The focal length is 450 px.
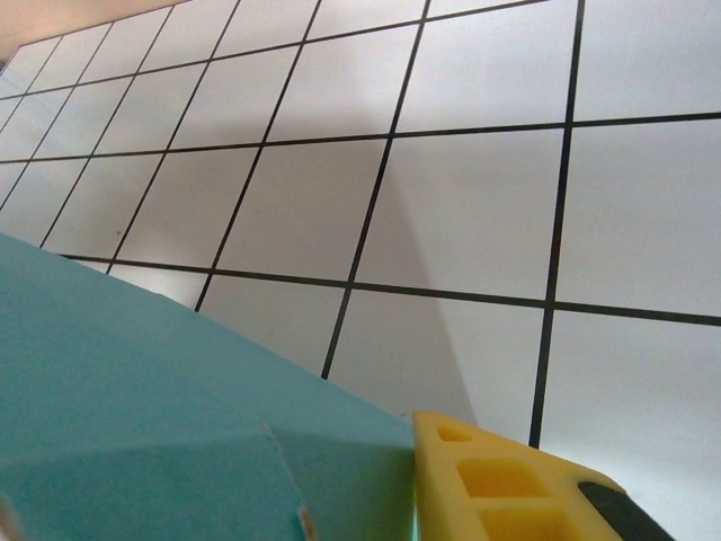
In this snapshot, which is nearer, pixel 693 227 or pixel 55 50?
pixel 693 227

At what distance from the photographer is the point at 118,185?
1.207 feet

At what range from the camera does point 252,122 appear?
33.3 centimetres

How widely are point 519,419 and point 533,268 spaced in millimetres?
68

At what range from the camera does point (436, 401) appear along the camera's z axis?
197 mm

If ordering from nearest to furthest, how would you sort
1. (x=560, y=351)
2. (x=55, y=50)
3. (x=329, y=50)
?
(x=560, y=351), (x=329, y=50), (x=55, y=50)

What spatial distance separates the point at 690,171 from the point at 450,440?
192 millimetres

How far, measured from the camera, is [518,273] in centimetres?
20.7

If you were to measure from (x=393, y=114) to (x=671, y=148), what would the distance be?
0.496 ft

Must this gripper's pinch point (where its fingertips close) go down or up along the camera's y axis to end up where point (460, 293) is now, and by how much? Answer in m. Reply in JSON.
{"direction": "up", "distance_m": 0.026}

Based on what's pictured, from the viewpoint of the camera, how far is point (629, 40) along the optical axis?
0.236 m

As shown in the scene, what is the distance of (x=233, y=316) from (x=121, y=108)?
0.289 meters

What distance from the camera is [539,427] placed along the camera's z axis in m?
0.177

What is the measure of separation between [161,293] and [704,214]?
0.298m

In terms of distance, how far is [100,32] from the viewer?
20.37 inches

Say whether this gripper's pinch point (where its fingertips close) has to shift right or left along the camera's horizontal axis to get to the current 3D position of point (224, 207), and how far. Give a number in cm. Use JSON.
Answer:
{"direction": "left", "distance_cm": 9.5}

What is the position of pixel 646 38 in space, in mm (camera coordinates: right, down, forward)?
(151, -125, 233)

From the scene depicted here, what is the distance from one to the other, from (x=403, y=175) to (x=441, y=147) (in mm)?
27

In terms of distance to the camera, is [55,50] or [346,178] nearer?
[346,178]

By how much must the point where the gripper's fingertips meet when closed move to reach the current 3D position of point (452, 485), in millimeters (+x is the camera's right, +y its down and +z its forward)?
(11, -4, -30)

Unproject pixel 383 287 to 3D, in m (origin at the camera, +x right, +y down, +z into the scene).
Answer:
(0.012, 0.007, 0.231)

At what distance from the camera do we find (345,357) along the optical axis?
0.223 metres

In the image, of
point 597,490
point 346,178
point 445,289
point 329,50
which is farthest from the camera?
point 329,50

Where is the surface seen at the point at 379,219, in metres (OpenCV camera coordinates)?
(0.011, -0.031, 0.251)

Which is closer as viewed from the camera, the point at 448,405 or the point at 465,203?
the point at 448,405

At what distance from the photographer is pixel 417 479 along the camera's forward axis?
8.3 centimetres

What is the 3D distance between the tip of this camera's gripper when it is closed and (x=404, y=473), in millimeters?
11
